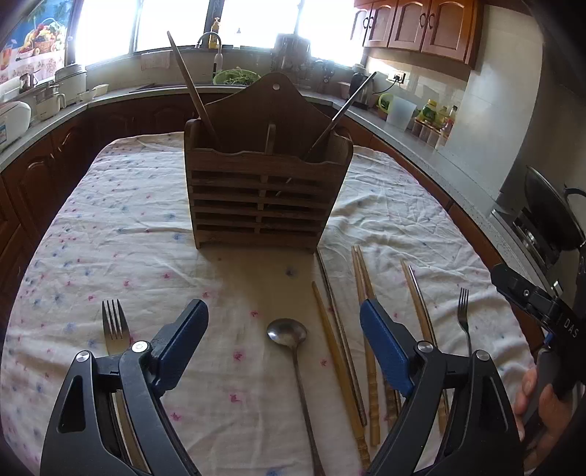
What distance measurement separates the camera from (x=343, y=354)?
0.597ft

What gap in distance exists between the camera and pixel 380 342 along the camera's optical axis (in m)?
0.082

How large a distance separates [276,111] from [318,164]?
0.075 meters

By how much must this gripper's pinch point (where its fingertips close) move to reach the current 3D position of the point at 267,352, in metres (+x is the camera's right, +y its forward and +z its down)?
(-0.012, 0.043, 0.059)

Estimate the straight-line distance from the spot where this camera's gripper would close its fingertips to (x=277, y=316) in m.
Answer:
0.079

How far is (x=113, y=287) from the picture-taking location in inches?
7.10

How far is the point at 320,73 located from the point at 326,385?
1690 millimetres

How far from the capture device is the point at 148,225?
25.0 cm

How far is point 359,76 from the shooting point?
3.316ft

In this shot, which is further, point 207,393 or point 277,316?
point 277,316

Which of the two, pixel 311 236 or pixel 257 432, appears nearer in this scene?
pixel 257 432

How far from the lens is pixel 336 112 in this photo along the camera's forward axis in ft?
3.423

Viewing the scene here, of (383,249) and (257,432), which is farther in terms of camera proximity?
(383,249)

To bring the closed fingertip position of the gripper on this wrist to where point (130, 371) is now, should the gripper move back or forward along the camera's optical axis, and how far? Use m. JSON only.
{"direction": "back", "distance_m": 0.079}

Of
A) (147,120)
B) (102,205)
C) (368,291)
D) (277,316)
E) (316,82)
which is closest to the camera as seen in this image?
(277,316)

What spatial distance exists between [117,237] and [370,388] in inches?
12.58

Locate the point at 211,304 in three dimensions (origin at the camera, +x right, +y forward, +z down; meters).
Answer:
(-0.065, 0.197, 0.059)

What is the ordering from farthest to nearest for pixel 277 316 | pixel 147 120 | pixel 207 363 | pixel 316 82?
pixel 316 82 → pixel 147 120 → pixel 277 316 → pixel 207 363

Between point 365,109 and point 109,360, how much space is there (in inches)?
58.50

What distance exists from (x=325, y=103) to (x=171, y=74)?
1.099m

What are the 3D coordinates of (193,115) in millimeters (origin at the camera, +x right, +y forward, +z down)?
(-461, 990, -655)

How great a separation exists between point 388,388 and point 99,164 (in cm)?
59.2

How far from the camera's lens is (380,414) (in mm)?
140

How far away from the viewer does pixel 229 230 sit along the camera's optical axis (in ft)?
0.764

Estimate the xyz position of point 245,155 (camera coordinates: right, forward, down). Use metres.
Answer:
(-0.030, 0.175, -0.070)

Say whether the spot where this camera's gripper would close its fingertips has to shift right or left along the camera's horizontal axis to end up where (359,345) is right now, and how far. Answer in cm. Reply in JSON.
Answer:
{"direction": "right", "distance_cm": 7.5}

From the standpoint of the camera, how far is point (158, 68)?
1.068 meters
